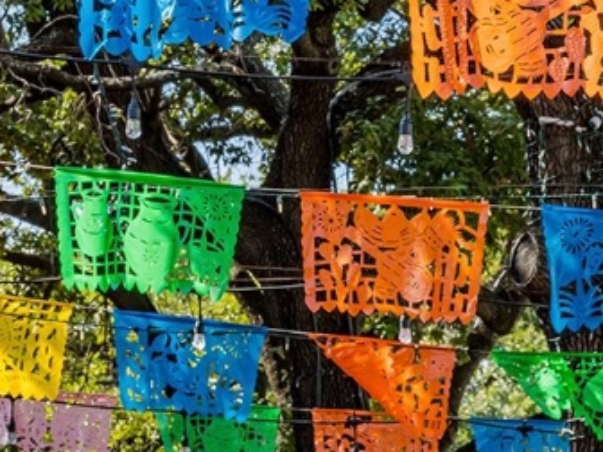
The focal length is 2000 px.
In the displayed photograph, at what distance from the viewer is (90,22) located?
788cm

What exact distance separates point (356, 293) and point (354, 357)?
169 cm

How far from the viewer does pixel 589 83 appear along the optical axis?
816 cm

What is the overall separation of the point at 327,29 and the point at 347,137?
1.42 meters

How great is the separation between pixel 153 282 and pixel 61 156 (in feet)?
20.3

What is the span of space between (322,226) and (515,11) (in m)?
2.10

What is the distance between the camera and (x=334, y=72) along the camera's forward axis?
15.1 metres

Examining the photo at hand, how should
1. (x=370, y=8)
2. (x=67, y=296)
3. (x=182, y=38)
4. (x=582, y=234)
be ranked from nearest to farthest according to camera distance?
(x=182, y=38) < (x=582, y=234) < (x=370, y=8) < (x=67, y=296)

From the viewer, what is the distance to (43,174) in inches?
639

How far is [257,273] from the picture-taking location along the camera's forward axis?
14776 millimetres

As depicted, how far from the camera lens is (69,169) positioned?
29.6ft

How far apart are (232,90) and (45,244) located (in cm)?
248

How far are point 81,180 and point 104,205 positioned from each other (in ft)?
0.52

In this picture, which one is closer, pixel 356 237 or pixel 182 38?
pixel 182 38

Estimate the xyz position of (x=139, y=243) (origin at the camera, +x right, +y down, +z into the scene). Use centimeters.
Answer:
(-74, 8, 914)

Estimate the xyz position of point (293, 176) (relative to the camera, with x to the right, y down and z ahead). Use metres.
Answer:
(-0.06, -0.36, 14.45)

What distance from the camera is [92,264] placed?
9.18 m

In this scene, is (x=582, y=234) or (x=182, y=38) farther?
(x=582, y=234)

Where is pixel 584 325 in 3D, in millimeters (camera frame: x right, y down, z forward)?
(1368, 483, 9727)

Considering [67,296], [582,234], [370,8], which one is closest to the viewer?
[582,234]

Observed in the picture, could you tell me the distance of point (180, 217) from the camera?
9292 mm

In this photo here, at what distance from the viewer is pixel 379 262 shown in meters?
9.87

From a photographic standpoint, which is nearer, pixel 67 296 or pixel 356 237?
pixel 356 237
